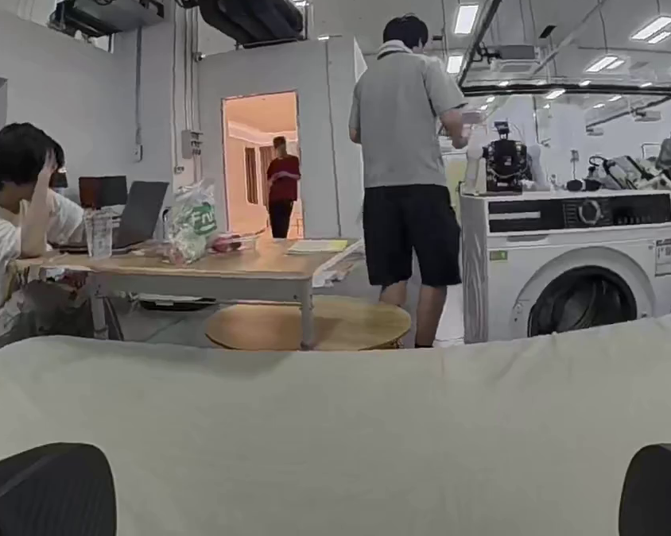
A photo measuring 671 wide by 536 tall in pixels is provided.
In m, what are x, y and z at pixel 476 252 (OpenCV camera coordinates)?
(0.417, -0.043, 1.298)

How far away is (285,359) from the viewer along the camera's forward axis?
894 millimetres

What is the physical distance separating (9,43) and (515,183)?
5144 mm

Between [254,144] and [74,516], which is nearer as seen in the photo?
[74,516]

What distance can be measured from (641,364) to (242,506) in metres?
0.659

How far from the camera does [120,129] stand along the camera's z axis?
18.151ft

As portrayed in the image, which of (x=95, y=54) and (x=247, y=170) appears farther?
(x=247, y=170)

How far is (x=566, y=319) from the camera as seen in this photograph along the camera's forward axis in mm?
1199

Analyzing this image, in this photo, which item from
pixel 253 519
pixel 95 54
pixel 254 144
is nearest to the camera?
pixel 253 519

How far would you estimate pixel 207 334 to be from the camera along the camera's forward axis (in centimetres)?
155.6

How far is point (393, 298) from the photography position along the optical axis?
201.8cm

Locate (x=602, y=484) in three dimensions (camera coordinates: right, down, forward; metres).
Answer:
(0.268, 0.231, 0.382)

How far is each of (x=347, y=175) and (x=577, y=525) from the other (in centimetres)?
593.2

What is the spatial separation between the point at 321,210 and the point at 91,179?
9.853 ft

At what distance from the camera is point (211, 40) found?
6.090 meters

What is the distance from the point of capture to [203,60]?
600.0 cm

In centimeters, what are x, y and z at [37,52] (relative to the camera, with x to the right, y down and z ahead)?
(-342.3, -233.6, 403.3)

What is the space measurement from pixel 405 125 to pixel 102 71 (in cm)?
513.7

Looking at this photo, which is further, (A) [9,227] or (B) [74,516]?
(A) [9,227]

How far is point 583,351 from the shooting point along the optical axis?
76.0 cm

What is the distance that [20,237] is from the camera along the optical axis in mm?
1142

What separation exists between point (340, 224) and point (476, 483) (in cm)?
576.0

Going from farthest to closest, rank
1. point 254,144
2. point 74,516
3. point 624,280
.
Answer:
point 254,144 → point 624,280 → point 74,516
